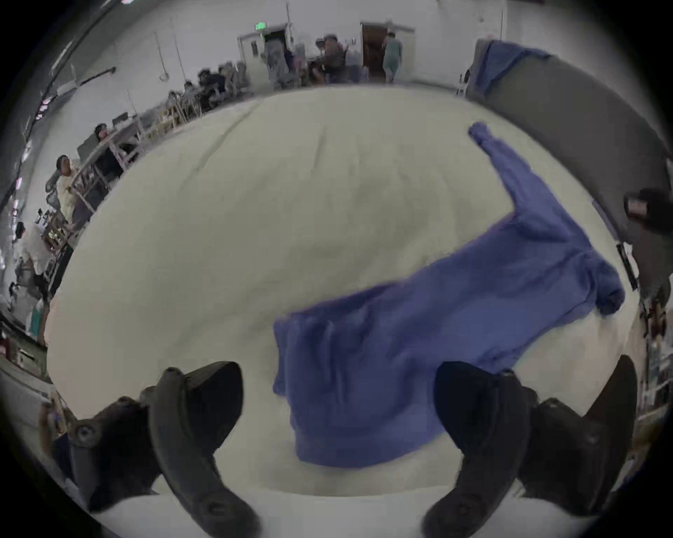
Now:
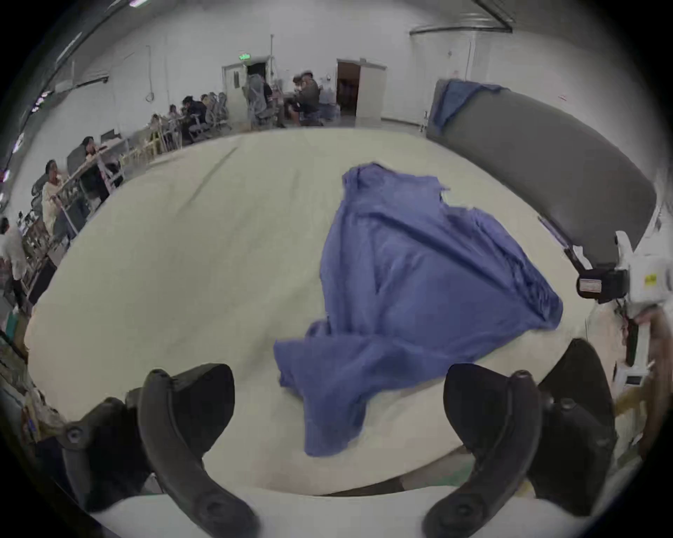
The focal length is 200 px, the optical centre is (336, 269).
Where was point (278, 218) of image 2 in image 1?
[301, 181]
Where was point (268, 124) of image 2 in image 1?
[292, 87]
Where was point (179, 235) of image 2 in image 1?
[182, 210]
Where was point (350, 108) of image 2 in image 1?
[378, 70]
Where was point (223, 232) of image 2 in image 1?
[230, 202]
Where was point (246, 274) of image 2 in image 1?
[255, 259]
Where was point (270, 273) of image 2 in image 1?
[288, 258]
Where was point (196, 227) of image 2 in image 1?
[201, 198]
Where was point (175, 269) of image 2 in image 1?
[173, 254]
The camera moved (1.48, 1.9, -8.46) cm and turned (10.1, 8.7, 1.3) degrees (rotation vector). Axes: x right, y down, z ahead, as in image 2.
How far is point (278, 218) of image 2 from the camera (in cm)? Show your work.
Same point in image 1: (301, 181)
Lens distortion: too large to triangulate
Estimated depth ≈ 36.0 cm
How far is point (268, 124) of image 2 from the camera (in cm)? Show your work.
Same point in image 1: (292, 87)
Lens distortion: too large to triangulate
Estimated depth ≈ 298.7 cm
